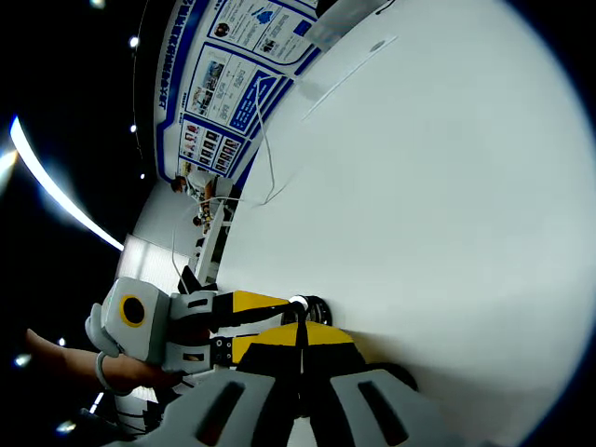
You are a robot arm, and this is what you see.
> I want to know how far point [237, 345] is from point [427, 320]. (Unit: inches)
About 4.8in.
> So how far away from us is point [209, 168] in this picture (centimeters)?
Roughly 325.2cm from the viewpoint.
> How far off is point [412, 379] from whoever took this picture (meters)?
0.063m, roughly.
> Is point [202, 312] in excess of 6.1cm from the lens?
Yes
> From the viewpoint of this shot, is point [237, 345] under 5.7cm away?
No
